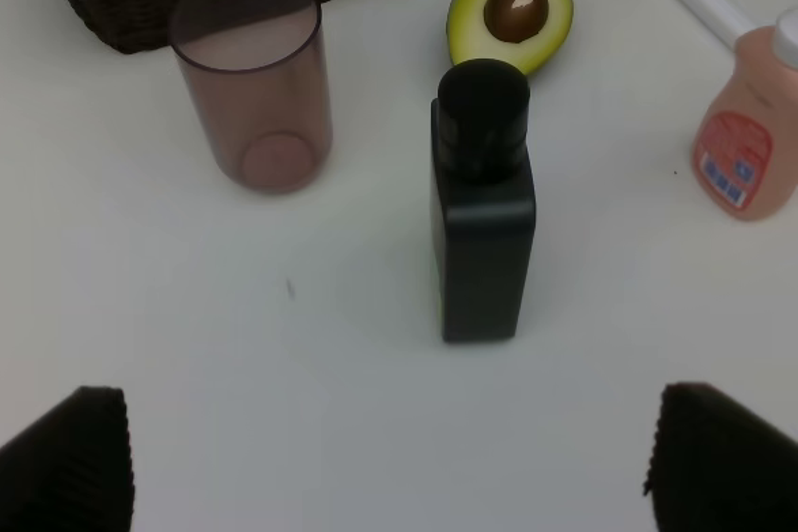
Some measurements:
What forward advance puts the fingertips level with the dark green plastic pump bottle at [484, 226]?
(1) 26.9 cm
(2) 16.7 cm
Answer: 2
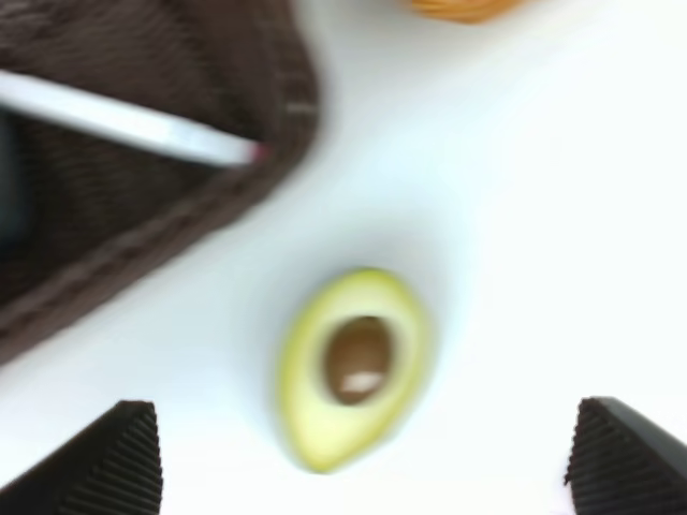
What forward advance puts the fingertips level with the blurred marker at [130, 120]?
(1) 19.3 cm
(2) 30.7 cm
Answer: 1
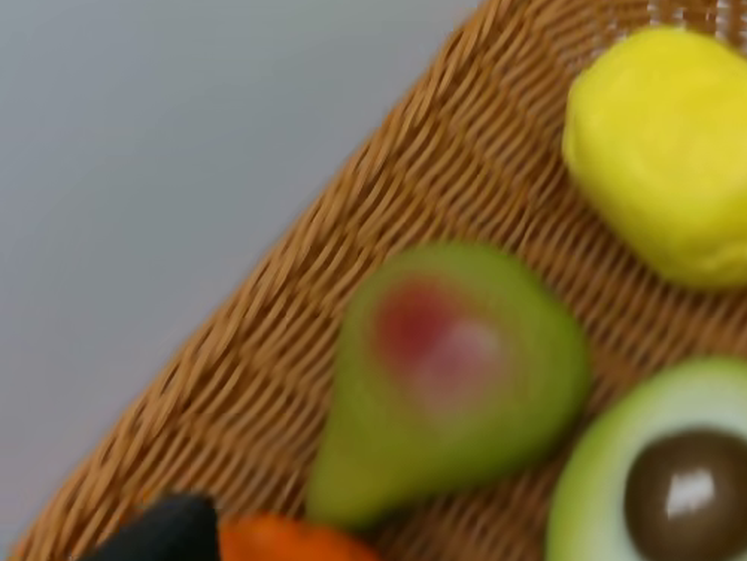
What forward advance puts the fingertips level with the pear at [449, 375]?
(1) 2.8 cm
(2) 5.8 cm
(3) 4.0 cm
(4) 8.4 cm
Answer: 4
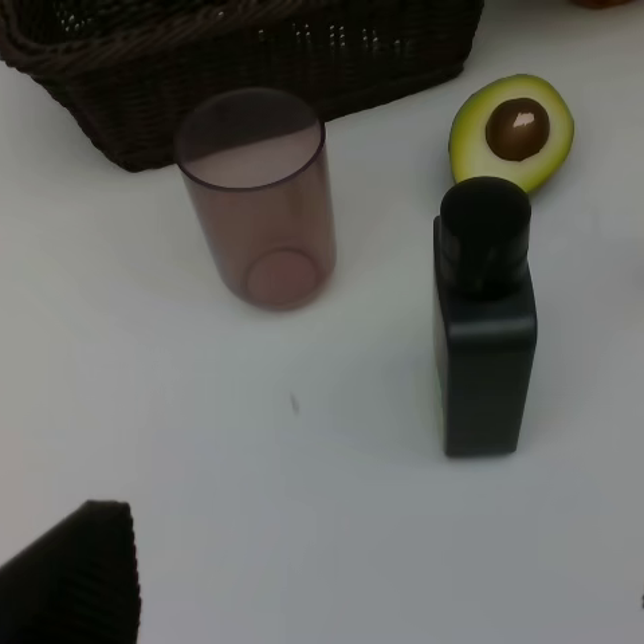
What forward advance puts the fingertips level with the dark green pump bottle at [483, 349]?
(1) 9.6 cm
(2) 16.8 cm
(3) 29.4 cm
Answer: 2
